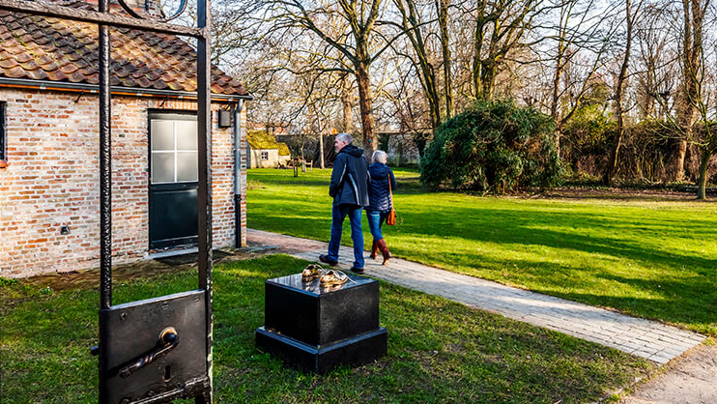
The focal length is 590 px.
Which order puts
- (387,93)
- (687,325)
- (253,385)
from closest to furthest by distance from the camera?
1. (253,385)
2. (687,325)
3. (387,93)

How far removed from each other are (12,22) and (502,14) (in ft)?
58.7

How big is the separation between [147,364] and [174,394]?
0.53 feet

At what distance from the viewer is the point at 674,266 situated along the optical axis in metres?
8.71

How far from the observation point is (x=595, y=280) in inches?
313

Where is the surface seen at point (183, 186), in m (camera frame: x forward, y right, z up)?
(10.28, -2.78, 0.30)

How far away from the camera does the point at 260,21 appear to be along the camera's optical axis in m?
21.9

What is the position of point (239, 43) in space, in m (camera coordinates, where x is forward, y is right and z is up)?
(21.09, -4.02, 5.56)

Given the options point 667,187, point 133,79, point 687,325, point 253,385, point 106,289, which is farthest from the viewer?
point 667,187

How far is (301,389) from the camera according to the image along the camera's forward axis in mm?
4668

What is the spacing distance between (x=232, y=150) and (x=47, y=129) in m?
2.80

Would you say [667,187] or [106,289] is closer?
[106,289]

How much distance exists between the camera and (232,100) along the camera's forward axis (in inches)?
404

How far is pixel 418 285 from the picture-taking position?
7.95m

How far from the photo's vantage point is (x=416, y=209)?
16766mm

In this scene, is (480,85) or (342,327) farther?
(480,85)

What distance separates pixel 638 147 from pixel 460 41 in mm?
9123

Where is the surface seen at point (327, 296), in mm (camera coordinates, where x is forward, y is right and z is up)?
(4883, -219, -739)

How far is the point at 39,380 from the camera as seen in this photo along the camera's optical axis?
16.6 ft

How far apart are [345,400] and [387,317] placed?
2025 mm

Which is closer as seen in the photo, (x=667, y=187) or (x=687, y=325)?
(x=687, y=325)

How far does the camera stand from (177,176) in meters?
10.2

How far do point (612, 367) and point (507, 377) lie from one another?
0.96 m
